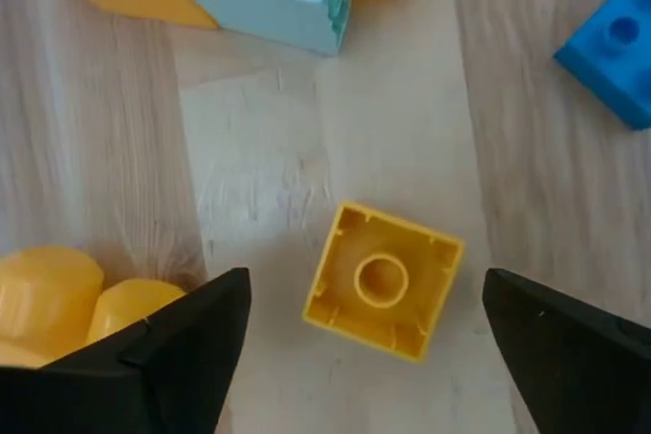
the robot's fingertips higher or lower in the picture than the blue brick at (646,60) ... lower
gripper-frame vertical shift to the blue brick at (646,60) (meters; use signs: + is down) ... -0.060
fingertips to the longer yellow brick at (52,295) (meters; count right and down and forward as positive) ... [-0.088, 0.000, -0.004]
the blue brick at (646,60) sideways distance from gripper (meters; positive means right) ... 0.069
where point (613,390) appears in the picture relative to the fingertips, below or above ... below
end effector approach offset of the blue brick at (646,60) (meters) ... 0.010
